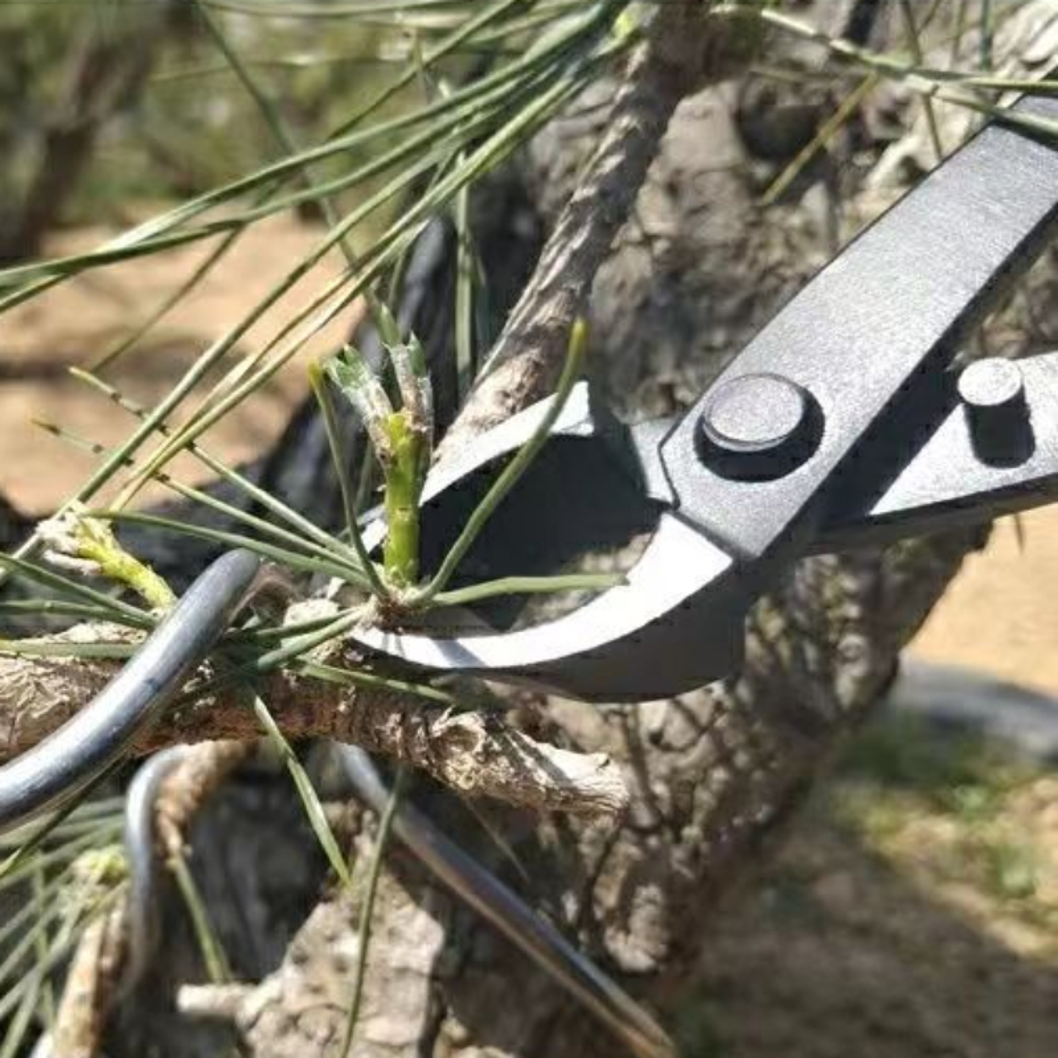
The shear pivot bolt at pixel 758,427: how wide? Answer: 11 millimeters.
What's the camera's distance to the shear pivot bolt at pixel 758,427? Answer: 315 millimeters.
